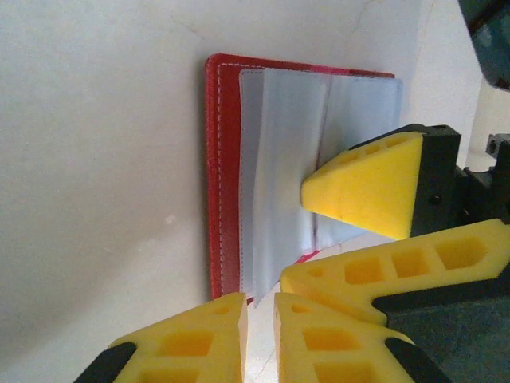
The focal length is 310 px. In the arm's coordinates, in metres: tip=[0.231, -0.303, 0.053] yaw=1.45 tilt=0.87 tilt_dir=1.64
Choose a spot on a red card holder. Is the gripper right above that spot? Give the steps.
Red card holder: pixel (224, 67)
Going straight down, the gripper lands at: (184, 265)
Error right in the picture: about 0.019 m
Error up in the picture: about 0.070 m
Picture right, in the arm's axes = (cos(yaw), sin(yaw)) = (cos(1.45), sin(1.45)) = (0.121, 0.993)
Picture up, in the arm's axes = (-sin(yaw), cos(yaw)) = (-0.993, 0.121)
Move = error right * picture right + error up * picture up = 0.019 * (0.121, 0.993) + 0.070 * (-0.993, 0.121) = (-0.067, 0.027) m
Target = tip + move = (0.231, -0.303) + (-0.067, 0.027) = (0.164, -0.276) m
Distance to move = sqrt((-0.067)^2 + 0.027^2) = 0.072 m
Lined up (within 0.02 m)? 0.072 >= 0.02, so no
